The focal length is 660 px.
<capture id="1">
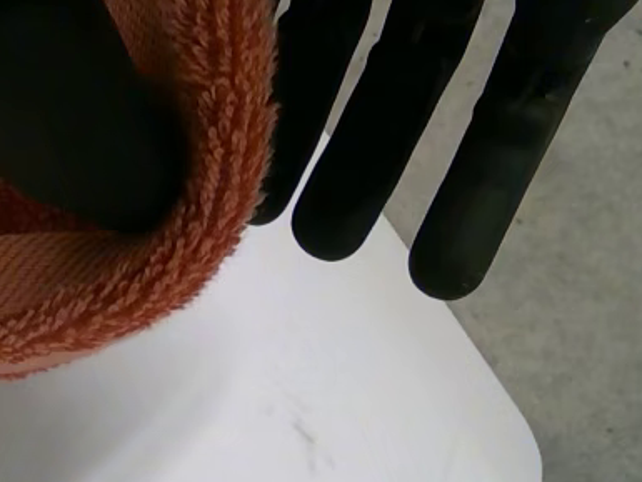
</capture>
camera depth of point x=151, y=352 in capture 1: 30.1 cm.
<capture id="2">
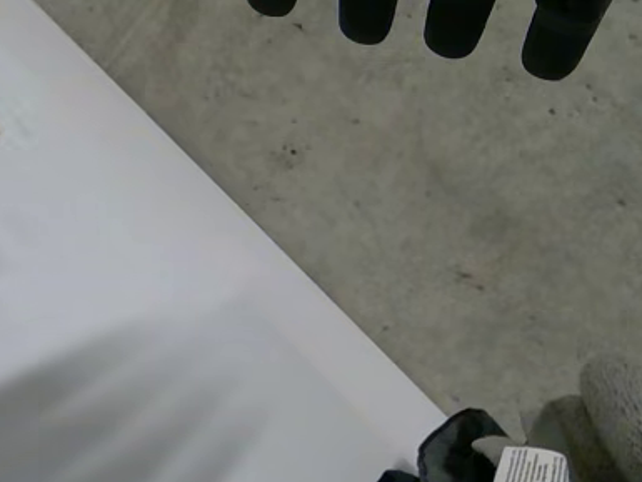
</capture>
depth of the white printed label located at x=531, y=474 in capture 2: 29.6 cm.
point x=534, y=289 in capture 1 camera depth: 70.1 cm.
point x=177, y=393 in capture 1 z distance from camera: 30.0 cm.
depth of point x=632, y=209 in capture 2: 60.2 cm.
